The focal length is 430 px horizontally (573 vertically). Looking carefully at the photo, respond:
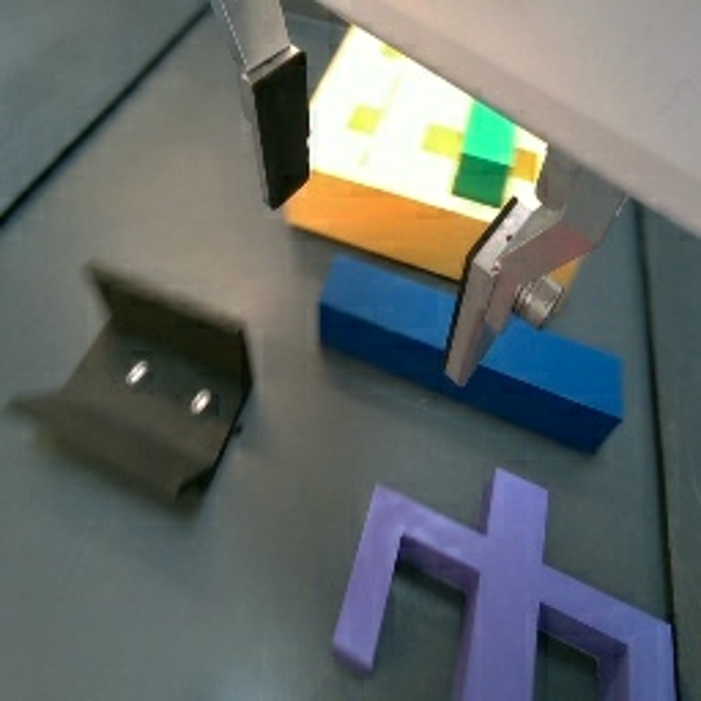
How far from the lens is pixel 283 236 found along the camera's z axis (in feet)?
1.224

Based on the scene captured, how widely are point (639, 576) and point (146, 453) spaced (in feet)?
0.976

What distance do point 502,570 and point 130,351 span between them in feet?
0.877

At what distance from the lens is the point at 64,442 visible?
11.06 inches

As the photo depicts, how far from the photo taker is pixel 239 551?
0.252 m

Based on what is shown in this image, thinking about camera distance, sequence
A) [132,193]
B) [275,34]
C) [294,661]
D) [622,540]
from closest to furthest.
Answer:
[275,34]
[294,661]
[622,540]
[132,193]

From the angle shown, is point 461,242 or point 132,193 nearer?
point 461,242

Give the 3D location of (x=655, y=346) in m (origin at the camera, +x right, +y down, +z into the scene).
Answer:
(0.234, -0.002, 0.316)

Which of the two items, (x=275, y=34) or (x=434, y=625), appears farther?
(x=434, y=625)

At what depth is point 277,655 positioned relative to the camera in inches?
8.98

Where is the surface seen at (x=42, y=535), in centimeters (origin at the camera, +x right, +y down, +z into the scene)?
(-18.0, 8.3, 25.3)

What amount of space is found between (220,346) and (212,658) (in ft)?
0.453

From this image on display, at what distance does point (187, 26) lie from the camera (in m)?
0.541

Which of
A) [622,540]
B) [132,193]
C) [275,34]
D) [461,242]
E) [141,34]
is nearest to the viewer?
[275,34]

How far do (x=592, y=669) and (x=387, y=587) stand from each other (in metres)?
0.119

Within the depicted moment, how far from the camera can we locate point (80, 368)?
0.302m

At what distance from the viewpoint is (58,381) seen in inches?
11.91

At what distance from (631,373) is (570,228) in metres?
0.279

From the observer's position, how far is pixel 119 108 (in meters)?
0.459

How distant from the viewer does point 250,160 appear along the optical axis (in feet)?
1.387

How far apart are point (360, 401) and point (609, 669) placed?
0.585 ft

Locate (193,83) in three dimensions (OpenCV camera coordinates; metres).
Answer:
(-0.171, -0.228, 0.483)

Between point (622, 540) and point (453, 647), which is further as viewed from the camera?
point (622, 540)
